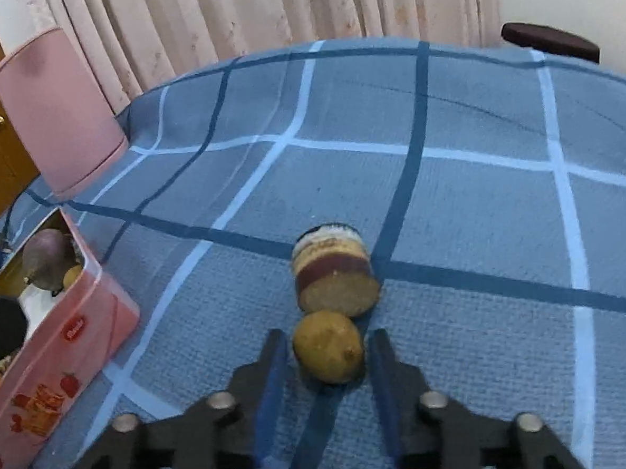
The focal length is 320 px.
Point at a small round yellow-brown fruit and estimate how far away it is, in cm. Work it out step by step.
Position in the image: (327, 341)
Edges: (328, 311), (328, 383)
Span in the image = 383 - 311 = 72 px
Physical span ~ 2.7 cm
Distance from the camera = focal length * physical span / span in the image = 320 * 2.7 / 72 = 12.0 cm
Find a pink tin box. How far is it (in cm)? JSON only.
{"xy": [92, 317], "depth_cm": 13.8}
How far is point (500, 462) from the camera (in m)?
0.062
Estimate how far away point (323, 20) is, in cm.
105.2
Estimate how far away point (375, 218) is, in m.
0.179
